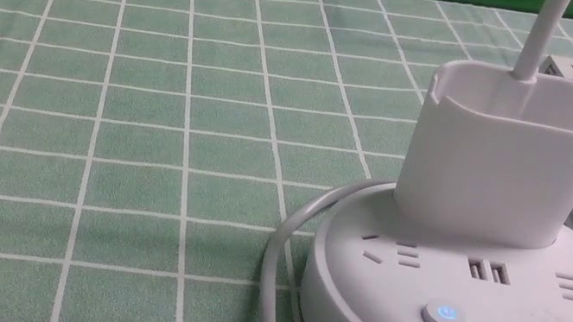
From where the picture was taken, the point at (455,259) is about 318 mm away.
The difference in camera distance, the point at (116,52) minus the point at (256,258), is 149 mm.
The point at (552,113) lies at a distance from the point at (116,52) of about 272 mm.
